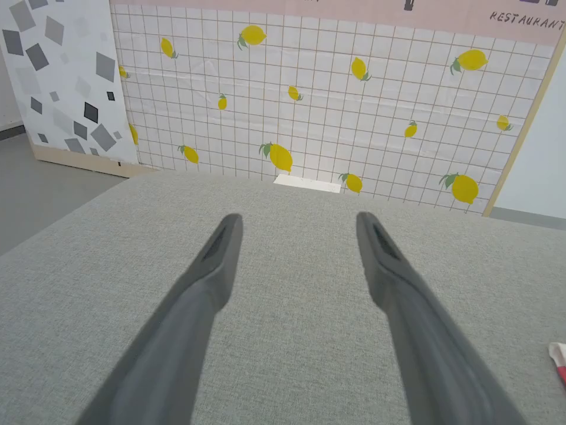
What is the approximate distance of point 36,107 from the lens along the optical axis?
102.3cm

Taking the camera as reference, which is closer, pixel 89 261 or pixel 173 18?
pixel 89 261

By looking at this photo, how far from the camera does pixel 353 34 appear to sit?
698 millimetres

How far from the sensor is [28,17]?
865mm

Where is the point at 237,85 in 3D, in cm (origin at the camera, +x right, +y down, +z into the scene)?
(-13.1, -36.5, 82.9)

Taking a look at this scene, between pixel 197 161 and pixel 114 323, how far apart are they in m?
0.812

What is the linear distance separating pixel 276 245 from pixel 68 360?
193 mm

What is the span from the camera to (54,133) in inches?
41.80

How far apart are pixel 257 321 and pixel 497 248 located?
0.291 meters

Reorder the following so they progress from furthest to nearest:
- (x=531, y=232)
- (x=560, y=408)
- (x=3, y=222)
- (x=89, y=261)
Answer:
(x=3, y=222), (x=531, y=232), (x=89, y=261), (x=560, y=408)

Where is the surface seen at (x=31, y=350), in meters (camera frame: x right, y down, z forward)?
(-0.184, 0.101, 0.211)

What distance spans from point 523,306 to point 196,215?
35.0 cm

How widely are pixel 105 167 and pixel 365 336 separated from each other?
1.159 meters

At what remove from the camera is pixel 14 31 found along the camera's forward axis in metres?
0.899

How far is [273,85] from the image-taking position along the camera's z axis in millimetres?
805

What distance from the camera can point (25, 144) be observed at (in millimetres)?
1318

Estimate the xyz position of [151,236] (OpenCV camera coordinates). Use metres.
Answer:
(-0.144, 0.026, 0.321)

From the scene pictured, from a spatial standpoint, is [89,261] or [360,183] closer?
[89,261]

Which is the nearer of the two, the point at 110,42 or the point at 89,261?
the point at 89,261

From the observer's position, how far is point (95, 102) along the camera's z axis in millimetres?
960

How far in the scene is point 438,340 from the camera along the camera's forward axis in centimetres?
6.1

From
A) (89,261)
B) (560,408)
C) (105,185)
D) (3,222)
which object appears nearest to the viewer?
(560,408)

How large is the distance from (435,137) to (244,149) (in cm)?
55.2
